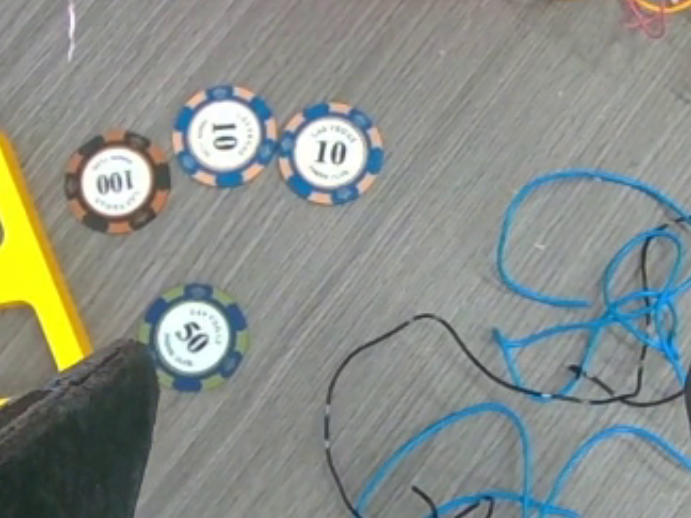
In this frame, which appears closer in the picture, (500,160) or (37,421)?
(37,421)

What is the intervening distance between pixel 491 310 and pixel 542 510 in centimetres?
7.5

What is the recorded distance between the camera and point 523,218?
349 millimetres

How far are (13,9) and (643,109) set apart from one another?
25.2cm

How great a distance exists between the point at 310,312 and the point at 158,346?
0.057 metres

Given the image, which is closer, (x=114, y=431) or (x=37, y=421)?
(x=37, y=421)

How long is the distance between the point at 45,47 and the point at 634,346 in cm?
25.7

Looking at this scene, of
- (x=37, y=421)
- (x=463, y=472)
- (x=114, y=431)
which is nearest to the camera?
(x=37, y=421)

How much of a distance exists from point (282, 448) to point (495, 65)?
168 millimetres

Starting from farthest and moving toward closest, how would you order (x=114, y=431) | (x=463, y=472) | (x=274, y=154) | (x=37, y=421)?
(x=274, y=154) → (x=463, y=472) → (x=114, y=431) → (x=37, y=421)

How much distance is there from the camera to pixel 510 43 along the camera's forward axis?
0.359m

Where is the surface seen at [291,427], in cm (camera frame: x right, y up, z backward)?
(-1.9, -6.2, -34.6)

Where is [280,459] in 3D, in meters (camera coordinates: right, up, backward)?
(-0.023, -0.074, -0.345)

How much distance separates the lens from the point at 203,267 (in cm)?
35.8

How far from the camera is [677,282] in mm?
339

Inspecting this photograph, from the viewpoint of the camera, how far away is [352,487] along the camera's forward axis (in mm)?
341

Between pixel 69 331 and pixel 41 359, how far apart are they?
2.2cm

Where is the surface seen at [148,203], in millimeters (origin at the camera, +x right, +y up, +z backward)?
(-74, 21, -362)

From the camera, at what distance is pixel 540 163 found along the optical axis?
35.1cm

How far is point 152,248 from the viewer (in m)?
0.361

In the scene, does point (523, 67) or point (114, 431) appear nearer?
point (114, 431)

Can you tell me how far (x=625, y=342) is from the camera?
33.8 centimetres

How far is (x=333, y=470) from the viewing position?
34.1cm
